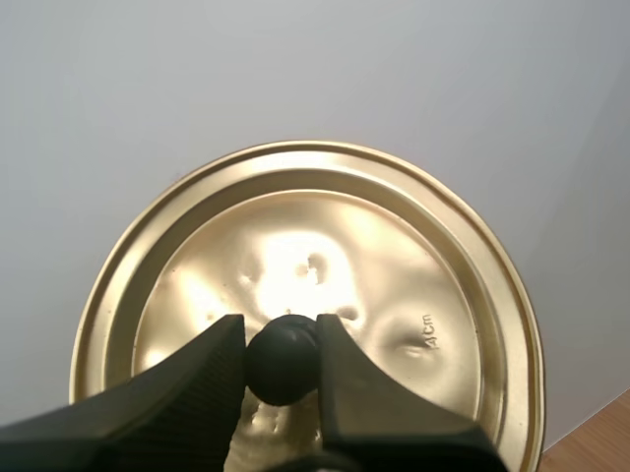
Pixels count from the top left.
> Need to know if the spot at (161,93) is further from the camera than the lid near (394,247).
yep
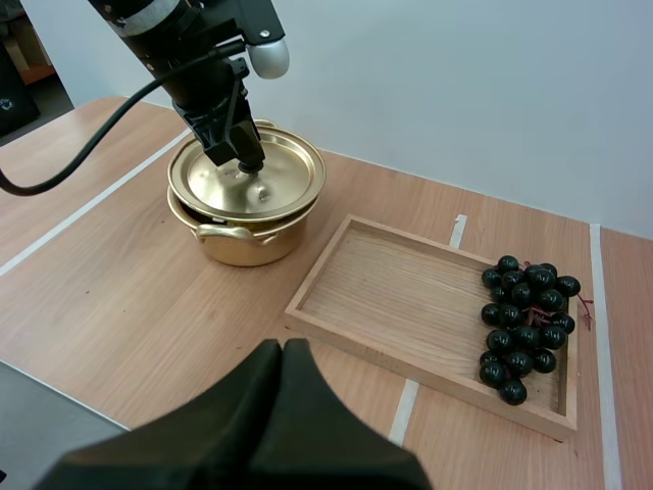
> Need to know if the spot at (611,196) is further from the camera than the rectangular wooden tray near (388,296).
yep
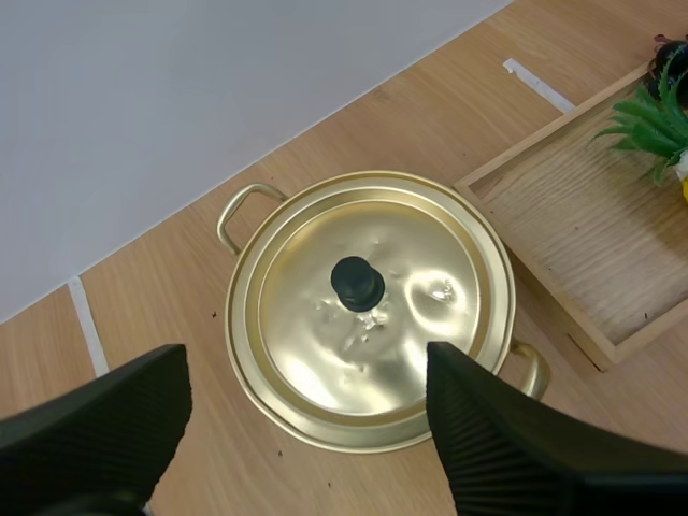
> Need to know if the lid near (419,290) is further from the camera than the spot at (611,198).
nope
